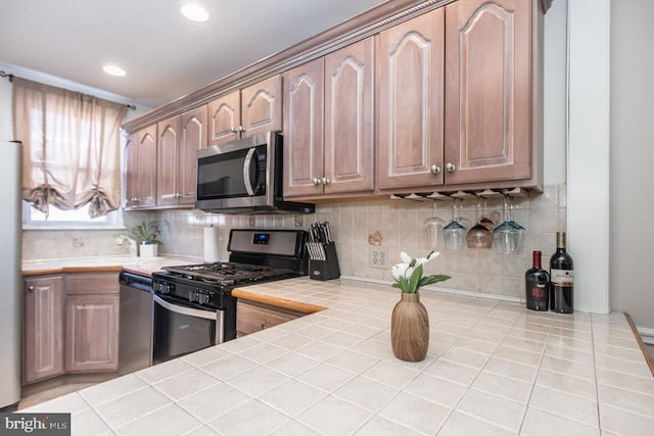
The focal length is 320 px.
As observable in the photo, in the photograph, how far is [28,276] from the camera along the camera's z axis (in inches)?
89.0

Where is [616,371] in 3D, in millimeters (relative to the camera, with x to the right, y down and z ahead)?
(702, 371, 784)

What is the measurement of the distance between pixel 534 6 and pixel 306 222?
164cm

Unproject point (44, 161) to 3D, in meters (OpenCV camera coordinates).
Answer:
(-2.38, -0.47, 2.73)

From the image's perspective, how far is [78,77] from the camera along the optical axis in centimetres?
274

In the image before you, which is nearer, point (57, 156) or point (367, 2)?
point (367, 2)

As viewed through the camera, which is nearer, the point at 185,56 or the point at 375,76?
the point at 375,76

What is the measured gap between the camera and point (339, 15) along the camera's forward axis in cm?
192

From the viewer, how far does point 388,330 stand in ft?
3.50

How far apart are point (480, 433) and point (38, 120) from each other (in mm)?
3634

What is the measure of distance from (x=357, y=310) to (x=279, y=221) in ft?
4.25

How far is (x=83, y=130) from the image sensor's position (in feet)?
9.76

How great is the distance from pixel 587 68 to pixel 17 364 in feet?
11.7

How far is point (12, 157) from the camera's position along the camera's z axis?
2070 millimetres

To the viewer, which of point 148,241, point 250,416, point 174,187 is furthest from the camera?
point 148,241

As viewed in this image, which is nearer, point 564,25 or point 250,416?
point 250,416

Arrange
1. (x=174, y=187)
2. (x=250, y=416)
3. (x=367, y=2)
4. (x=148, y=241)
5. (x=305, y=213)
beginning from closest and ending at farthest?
(x=250, y=416), (x=367, y=2), (x=305, y=213), (x=174, y=187), (x=148, y=241)

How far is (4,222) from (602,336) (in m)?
3.09

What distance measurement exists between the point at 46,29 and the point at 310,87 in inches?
69.5

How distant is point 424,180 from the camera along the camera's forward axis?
1424 mm

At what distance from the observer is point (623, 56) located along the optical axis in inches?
51.4

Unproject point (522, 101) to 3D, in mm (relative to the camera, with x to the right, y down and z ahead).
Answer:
(726, -432, 1201)

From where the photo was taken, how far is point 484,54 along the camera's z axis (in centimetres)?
129
